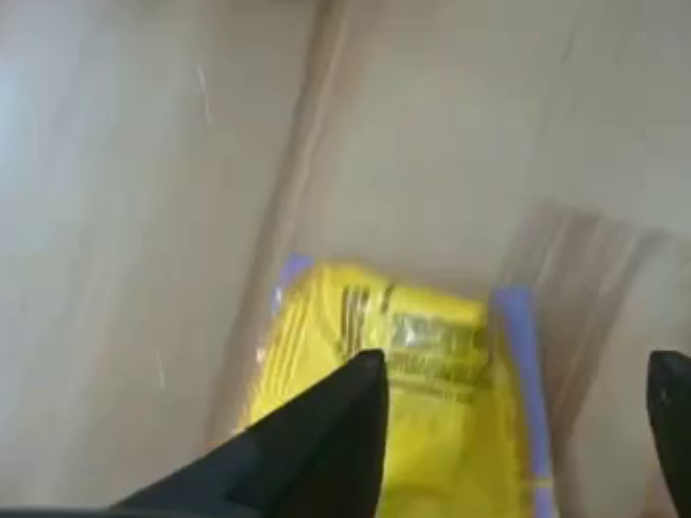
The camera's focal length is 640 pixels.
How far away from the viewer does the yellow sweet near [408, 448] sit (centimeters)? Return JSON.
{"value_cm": 12.5}
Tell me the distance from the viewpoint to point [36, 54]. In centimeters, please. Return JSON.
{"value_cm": 17.4}
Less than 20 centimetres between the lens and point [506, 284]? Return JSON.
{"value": true}
